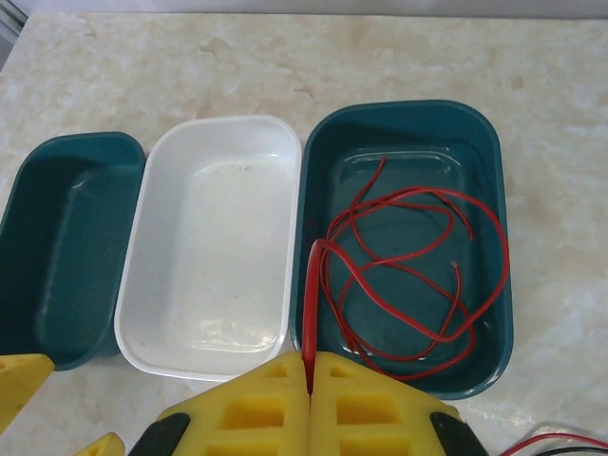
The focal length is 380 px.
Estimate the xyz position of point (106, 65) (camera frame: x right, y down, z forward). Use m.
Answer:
(-0.283, -0.240, 0.531)

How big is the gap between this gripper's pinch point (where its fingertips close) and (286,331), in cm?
20.9

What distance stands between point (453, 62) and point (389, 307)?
0.278 m

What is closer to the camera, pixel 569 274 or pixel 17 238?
pixel 569 274

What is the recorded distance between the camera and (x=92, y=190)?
0.464m

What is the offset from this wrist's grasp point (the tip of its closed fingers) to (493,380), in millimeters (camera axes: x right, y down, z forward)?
(129, 67, 161)

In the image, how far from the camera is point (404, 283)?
34.7 cm

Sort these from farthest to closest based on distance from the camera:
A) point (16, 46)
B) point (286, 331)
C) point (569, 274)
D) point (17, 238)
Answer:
point (16, 46)
point (17, 238)
point (569, 274)
point (286, 331)

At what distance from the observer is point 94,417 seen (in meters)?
0.381

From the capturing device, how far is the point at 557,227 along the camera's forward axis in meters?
0.335

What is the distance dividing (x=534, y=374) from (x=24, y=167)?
550mm

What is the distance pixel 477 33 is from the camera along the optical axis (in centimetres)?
41.0

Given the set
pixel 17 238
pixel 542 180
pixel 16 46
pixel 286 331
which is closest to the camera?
pixel 286 331

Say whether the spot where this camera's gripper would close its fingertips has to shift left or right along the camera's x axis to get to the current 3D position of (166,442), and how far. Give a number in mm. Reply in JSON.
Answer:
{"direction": "left", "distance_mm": 21}

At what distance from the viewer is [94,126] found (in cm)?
50.1

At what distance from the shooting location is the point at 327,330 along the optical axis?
0.348 metres

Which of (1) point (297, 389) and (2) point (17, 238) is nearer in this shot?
(1) point (297, 389)

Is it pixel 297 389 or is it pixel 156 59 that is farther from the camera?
pixel 156 59

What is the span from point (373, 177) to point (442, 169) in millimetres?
67

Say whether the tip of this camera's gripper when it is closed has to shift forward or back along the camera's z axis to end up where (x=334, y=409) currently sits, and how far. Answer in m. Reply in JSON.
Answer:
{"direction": "back", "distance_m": 0.028}

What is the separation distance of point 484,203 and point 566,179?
0.098 metres

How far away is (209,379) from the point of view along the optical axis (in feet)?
0.986

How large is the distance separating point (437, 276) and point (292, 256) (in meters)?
0.137

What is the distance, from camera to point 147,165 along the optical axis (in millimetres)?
376

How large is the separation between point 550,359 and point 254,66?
0.444 m

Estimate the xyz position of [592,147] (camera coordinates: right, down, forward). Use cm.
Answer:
(27.1, -7.9, 34.8)

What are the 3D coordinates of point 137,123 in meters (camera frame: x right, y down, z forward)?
(-0.218, -0.143, 0.486)
